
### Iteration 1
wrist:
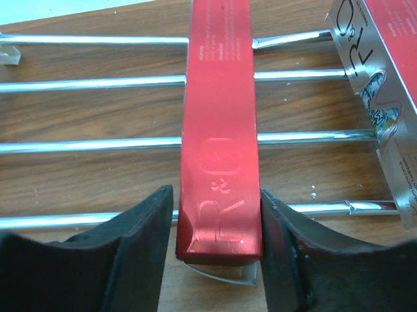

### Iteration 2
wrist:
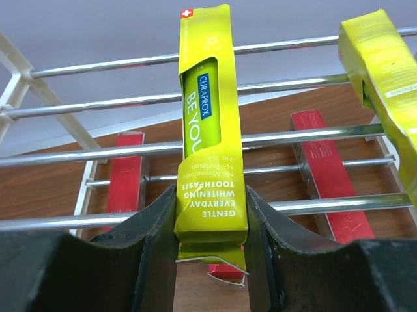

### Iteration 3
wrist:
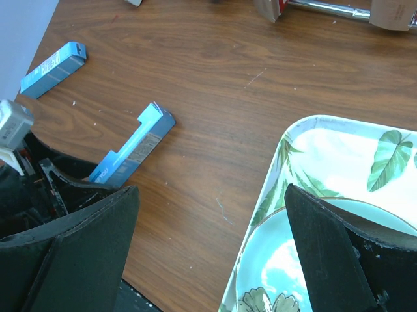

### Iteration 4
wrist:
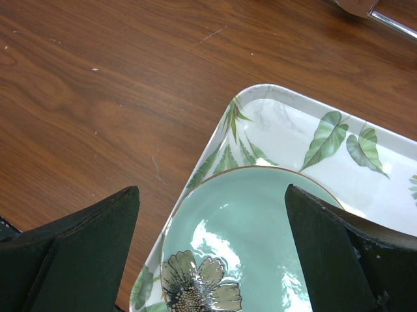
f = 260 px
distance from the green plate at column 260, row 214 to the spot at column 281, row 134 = 9.2 centimetres
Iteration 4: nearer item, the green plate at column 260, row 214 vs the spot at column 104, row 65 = the green plate at column 260, row 214
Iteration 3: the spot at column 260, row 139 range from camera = 33.1 centimetres
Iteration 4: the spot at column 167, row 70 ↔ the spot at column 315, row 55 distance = 18.0 centimetres
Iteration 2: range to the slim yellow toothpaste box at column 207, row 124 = 14.3 centimetres
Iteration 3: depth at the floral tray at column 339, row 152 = 28.4 centimetres
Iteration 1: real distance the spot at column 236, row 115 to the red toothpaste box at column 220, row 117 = 0.8 centimetres
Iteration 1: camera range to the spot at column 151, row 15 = 27.8 centimetres
